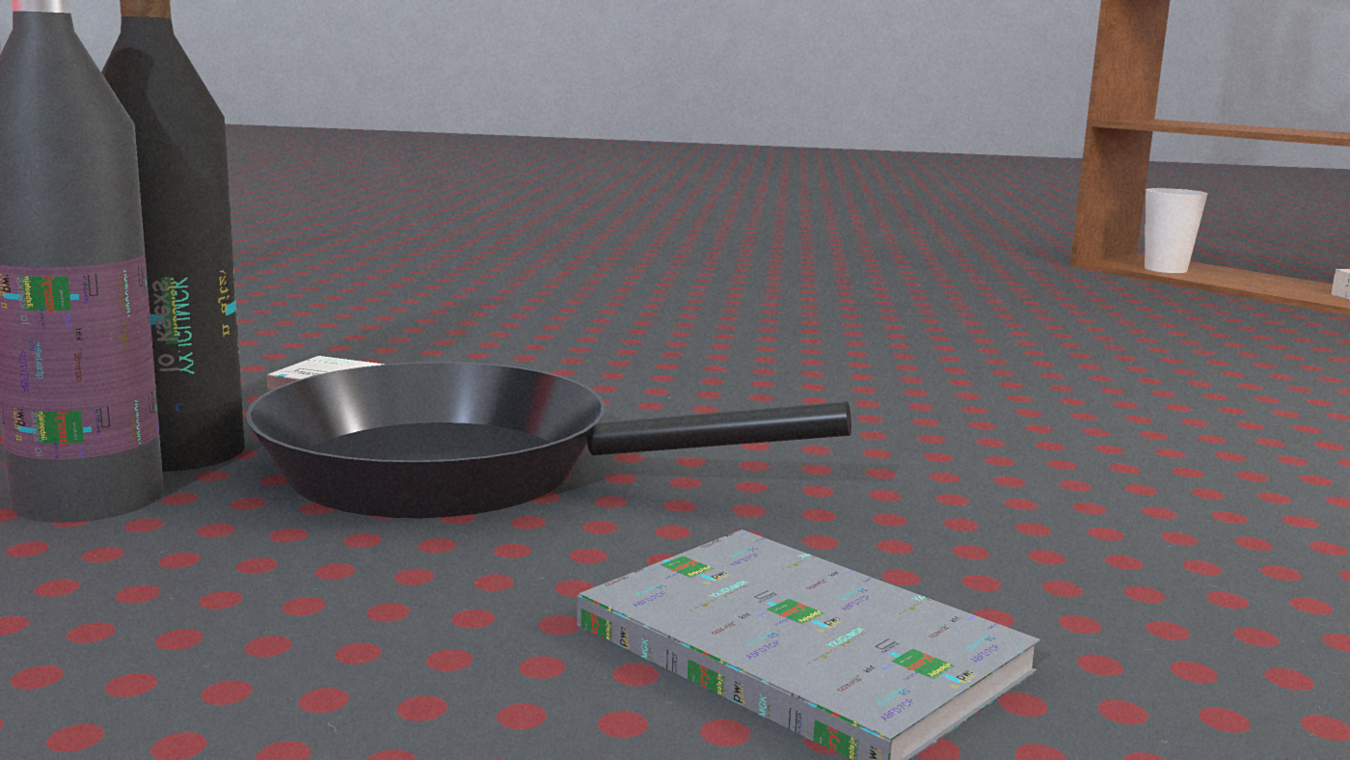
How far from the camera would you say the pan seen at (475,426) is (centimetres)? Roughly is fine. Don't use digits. Ninety-four centimetres.
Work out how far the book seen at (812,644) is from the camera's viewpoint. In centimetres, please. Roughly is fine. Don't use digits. Fifty-eight centimetres.
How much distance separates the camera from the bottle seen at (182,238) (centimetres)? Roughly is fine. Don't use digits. Eighty centimetres.
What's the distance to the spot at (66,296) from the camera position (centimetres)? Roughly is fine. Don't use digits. Seventy-one centimetres.
